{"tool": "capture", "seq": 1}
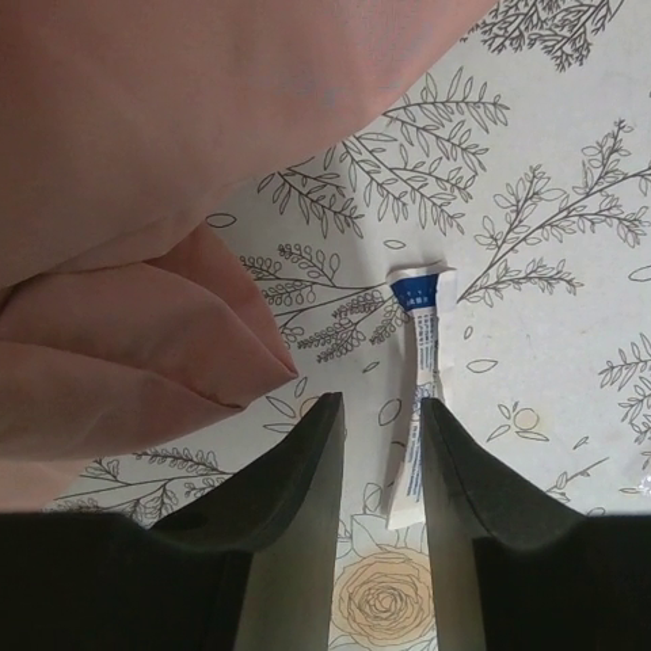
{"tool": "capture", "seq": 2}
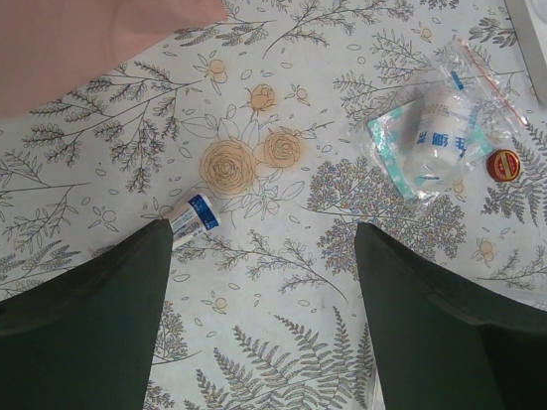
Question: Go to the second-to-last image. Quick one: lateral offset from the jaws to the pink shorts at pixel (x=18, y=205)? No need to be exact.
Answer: 5 centimetres left or so.

